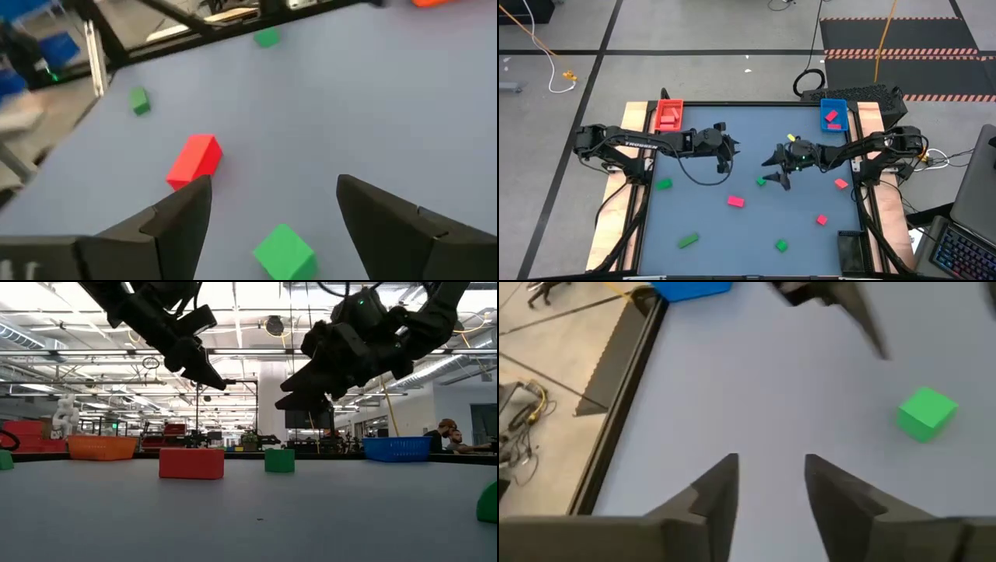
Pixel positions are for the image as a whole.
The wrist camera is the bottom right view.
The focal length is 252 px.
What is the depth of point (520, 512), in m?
1.62
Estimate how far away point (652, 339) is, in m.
0.44
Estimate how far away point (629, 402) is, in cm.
38.1
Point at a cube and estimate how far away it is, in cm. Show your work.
Position in the image: (926, 415)
Edges: (907, 433), (941, 394)
Span in pixels = √((941 - 907)² + (433 - 394)²) = 52 px
True span ≈ 4.2 cm
Distance from the camera = focal length × true span / span in pixels = 252 × 4.2 / 52 = 20.4 cm
